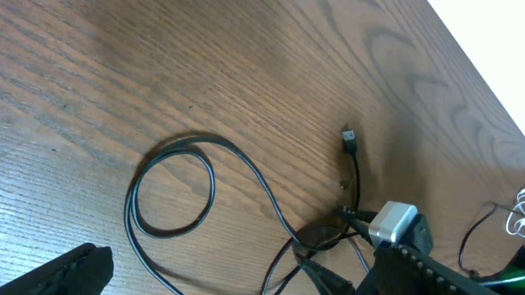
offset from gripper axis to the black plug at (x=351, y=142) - right 12.9 cm, then down 6.3 cm
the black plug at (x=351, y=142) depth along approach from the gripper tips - 25.5 cm
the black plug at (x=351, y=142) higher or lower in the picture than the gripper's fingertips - higher
